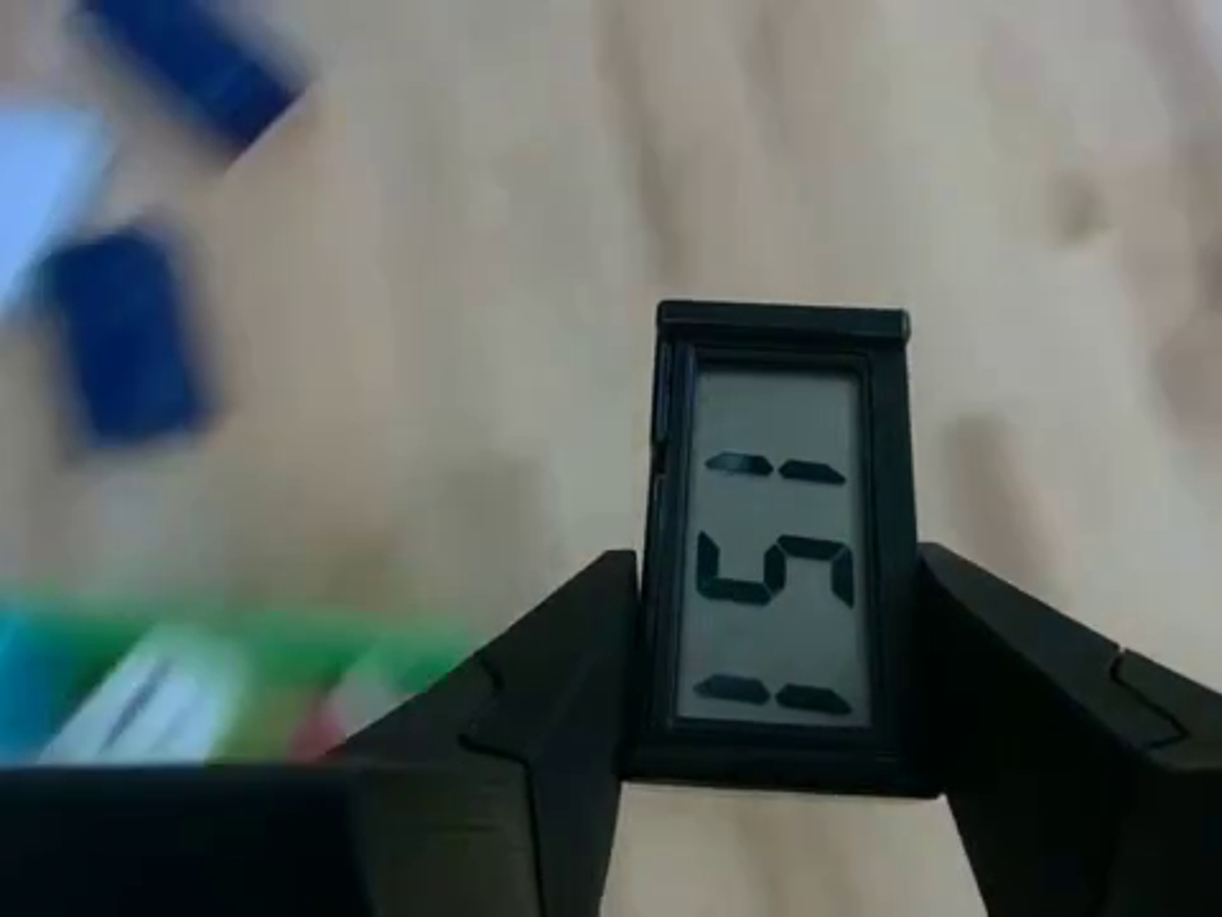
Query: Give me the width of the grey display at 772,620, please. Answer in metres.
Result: 0.021 metres
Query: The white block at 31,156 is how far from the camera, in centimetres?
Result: 24.0 centimetres
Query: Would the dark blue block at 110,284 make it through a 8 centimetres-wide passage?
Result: yes
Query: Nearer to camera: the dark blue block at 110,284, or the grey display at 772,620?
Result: the grey display
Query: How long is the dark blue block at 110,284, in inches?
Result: 2.4 inches
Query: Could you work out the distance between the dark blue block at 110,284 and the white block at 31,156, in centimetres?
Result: 4.2 centimetres
